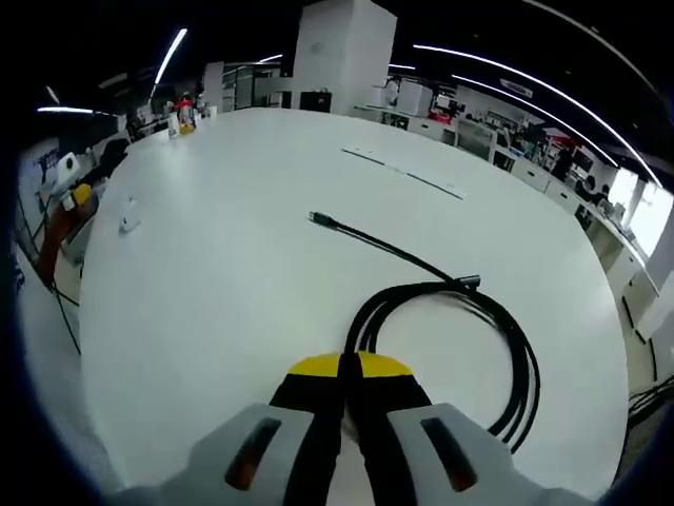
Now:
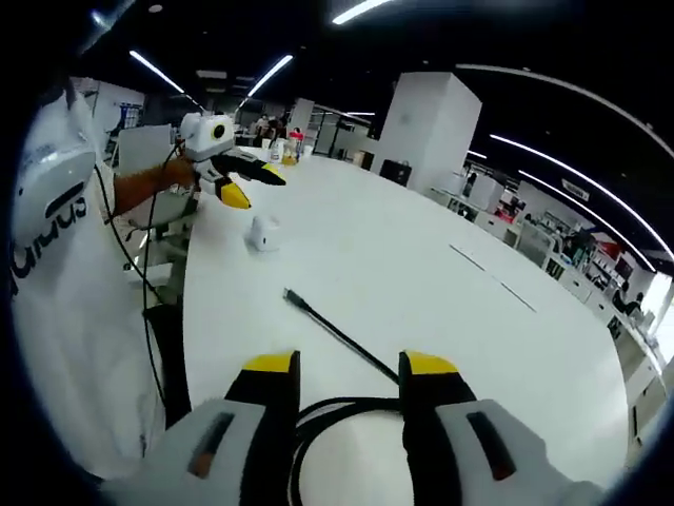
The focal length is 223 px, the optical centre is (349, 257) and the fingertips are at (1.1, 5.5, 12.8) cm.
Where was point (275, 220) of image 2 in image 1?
[132, 198]
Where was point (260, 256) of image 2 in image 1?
[130, 235]
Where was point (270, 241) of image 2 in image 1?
[131, 219]
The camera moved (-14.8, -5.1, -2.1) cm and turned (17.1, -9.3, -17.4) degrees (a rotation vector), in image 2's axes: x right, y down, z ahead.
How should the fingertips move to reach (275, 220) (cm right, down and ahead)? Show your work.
Match in image 1: (132, 198)
Lens distortion: too large to triangulate
Depth ≈ 30.3 cm
Right of the camera ≈ -10.5 cm
Down from the camera ≈ -5.2 cm
From the fingertips = (right, down, depth) − fingertips = (-10.5, -5.2, 30.3) − (1.1, 5.5, 12.8) = (-11.6, -10.7, 17.5) cm
Would the fingertips close on that exact spot? no
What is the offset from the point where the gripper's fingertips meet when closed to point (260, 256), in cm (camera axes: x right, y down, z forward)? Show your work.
Match in image 1: (130, 235)
Lens distortion: too large to triangulate
Depth ≈ 28.6 cm
Right of the camera ≈ -12.0 cm
Down from the camera ≈ -0.1 cm
From the fingertips = (right, down, depth) − fingertips = (-12.0, -0.1, 28.6) − (1.1, 5.5, 12.8) = (-13.1, -5.6, 15.8) cm
Would the fingertips close on that exact spot? no
